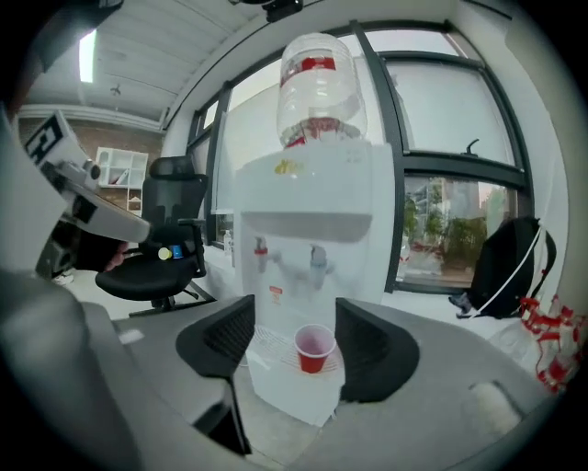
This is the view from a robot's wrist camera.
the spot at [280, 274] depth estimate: 10.7 inches.
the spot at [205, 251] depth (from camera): 46.8 inches.
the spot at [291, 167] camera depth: 8.1 inches.
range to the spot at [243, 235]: 11.1 inches.
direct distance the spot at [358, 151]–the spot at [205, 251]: 55.6 inches.
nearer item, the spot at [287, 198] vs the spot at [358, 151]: The spot at [358, 151].
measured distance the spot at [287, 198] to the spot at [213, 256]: 43.8 inches.
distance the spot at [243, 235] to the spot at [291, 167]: 6.5 inches.
